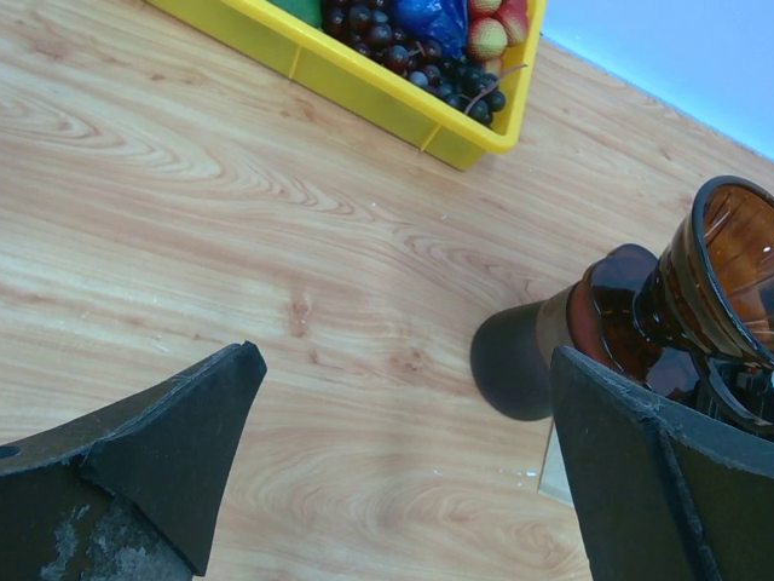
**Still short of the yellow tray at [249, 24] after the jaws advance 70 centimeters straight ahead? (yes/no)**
no

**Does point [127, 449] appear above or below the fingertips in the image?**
below

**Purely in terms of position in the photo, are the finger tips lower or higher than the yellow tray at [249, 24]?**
lower

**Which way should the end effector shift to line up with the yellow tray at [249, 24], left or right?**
left

